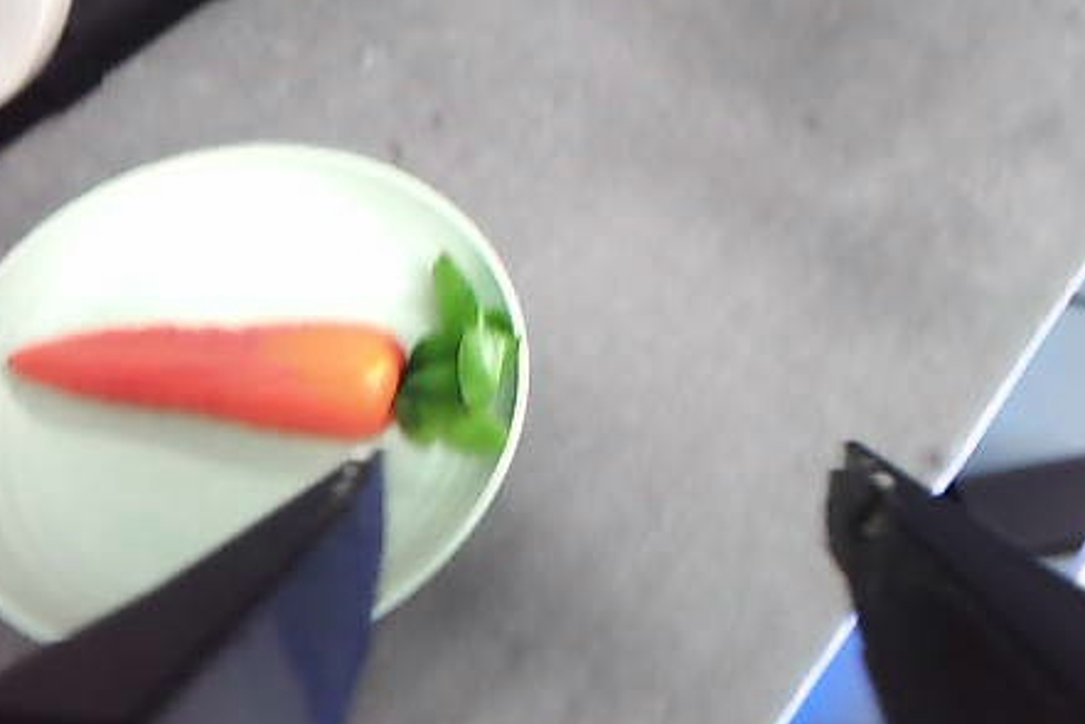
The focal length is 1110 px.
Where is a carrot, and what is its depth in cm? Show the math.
Pixel: (301, 378)
Edge pixels: (33, 380), (399, 380)
Apparent span = 399 - 33 = 366 px
Actual span: about 13.3 cm
Depth = focal length * actual span / apparent span = 1110 * 13.3 / 366 = 40.3 cm
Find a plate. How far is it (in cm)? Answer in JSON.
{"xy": [65, 501], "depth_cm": 38.7}
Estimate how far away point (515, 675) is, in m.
0.363
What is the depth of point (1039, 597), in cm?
9.3
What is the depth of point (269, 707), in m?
0.096
